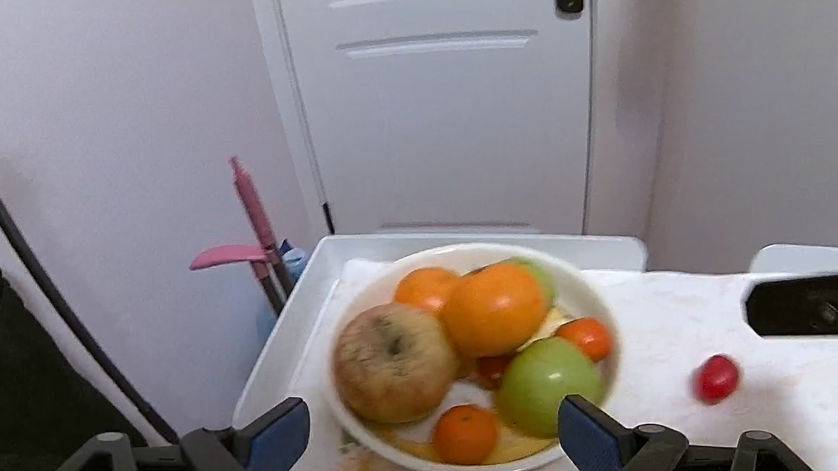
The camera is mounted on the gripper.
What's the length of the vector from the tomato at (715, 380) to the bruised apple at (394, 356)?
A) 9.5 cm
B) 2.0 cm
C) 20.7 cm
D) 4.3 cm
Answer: C
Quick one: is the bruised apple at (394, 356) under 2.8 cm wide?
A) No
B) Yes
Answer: A
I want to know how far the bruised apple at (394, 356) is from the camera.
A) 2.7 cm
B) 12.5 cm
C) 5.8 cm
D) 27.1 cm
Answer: D
